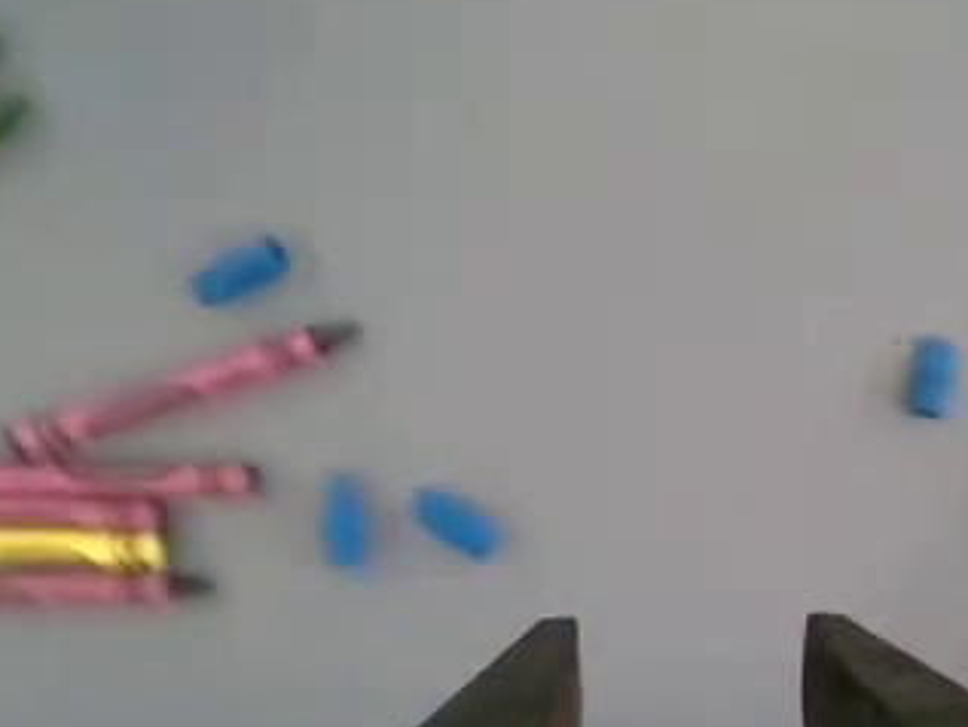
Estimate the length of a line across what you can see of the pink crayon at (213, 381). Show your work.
Real size ≈ 9.0 cm
Opposite edges: (15, 448), (356, 334)
Size in the image = √((356 − 15)² + (448 − 334)²) = 360 px
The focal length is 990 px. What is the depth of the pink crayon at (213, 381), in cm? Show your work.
Depth = focal length × real size / size in the image = 990 × 9.0 / 360 = 24.8 cm
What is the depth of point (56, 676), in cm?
26.4
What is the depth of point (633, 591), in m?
0.290
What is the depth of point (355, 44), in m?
0.256
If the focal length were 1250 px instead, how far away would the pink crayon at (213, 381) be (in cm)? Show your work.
Depth = focal length × real size / size in the image = 1250 × 9.0 / 360 = 31.2 cm
